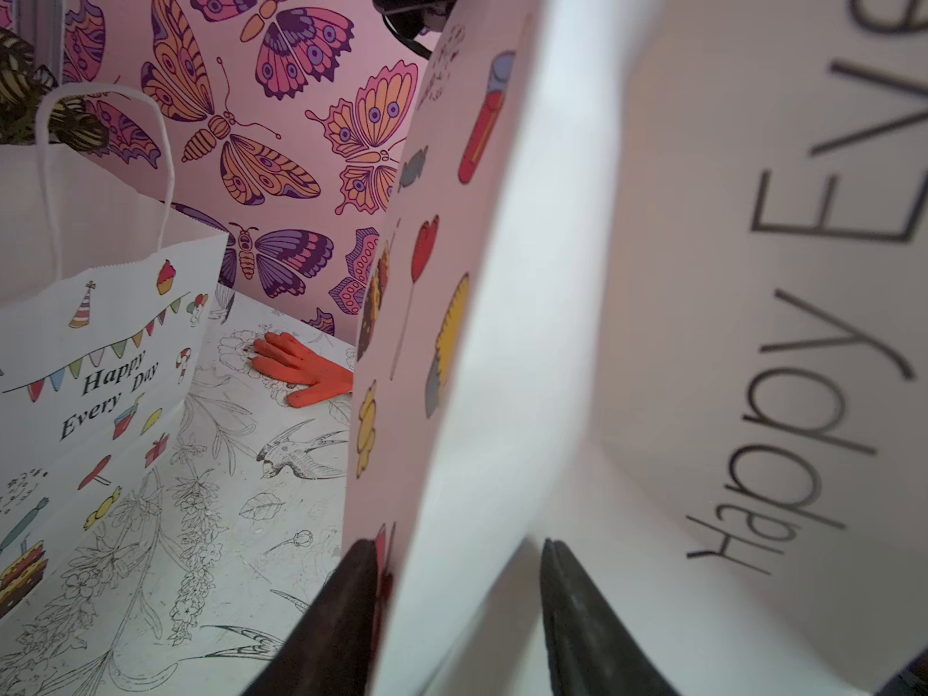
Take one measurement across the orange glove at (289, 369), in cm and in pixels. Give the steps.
Actual size ~ 14.8 cm
Endpoints: (253, 347), (334, 397)
Apparent size = sqrt((334 - 253)**2 + (397 - 347)**2) = 95 px
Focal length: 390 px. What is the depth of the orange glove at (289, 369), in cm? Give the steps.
Distance = focal length * actual size / apparent size = 390 * 14.8 / 95 = 60.8 cm
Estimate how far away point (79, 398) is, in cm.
26.1
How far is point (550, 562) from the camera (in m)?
0.09
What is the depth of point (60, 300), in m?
0.22
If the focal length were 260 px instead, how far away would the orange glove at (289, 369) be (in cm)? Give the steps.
Distance = focal length * actual size / apparent size = 260 * 14.8 / 95 = 40.5 cm
